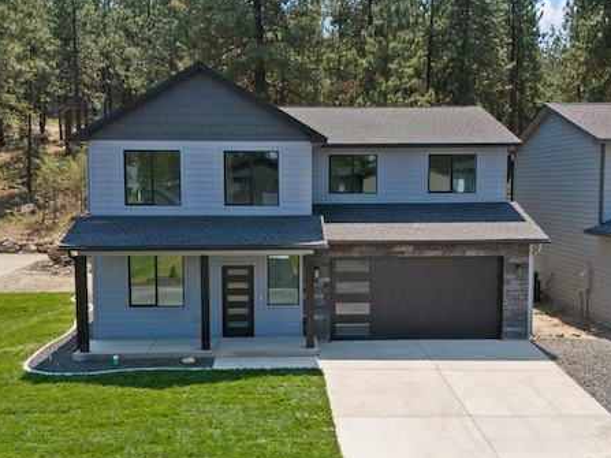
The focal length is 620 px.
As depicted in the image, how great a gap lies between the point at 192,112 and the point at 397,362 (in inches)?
294

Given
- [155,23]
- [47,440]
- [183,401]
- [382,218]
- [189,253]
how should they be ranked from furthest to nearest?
1. [155,23]
2. [382,218]
3. [189,253]
4. [183,401]
5. [47,440]

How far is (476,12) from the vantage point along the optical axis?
32647mm

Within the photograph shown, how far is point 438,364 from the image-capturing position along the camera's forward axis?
521 inches

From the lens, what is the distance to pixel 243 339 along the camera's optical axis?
14531 mm

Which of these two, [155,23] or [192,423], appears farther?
[155,23]

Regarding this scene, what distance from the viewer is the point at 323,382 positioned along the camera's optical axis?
39.2 ft

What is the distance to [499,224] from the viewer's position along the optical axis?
50.9ft

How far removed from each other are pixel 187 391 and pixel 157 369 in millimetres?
1547

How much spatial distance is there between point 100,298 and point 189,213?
2900 mm

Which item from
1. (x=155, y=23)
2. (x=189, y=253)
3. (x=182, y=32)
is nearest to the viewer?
(x=189, y=253)

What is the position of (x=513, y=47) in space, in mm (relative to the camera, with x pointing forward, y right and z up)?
(34980, 11446, 10035)

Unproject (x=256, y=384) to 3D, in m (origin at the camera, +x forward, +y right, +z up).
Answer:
(11.58, -0.92, -2.92)

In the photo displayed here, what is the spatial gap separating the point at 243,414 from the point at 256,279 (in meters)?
4.94

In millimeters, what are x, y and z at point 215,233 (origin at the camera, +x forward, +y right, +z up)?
(13968, -2042, -94)

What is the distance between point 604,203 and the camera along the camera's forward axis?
660 inches

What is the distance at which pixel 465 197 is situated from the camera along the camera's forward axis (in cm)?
1687

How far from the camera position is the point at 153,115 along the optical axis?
14.7 meters

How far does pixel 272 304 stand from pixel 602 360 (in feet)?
23.9

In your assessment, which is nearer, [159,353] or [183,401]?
[183,401]

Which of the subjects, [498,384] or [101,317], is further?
[101,317]

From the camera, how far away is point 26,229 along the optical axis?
30.6 metres

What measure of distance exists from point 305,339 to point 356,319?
1556 mm
